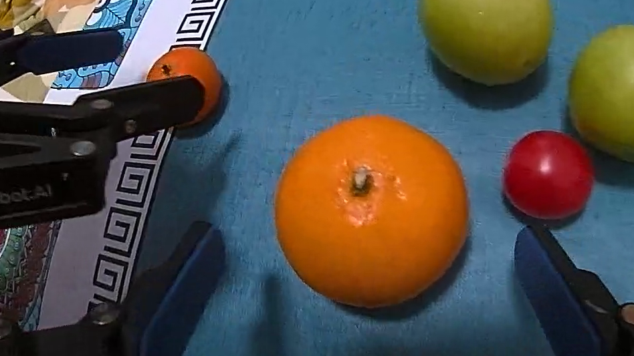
Input: Scanning the image like a line of Arabic text, which would you come to first, the red tomato at x=548, y=174 or the big orange at x=371, y=209?
A) the red tomato B) the big orange
Output: A
Input: Which side of the big orange at x=371, y=209, right or left in the image, would need padding to protect it from a sideways knock against the red tomato at x=548, y=174?
A) left B) right
Output: B
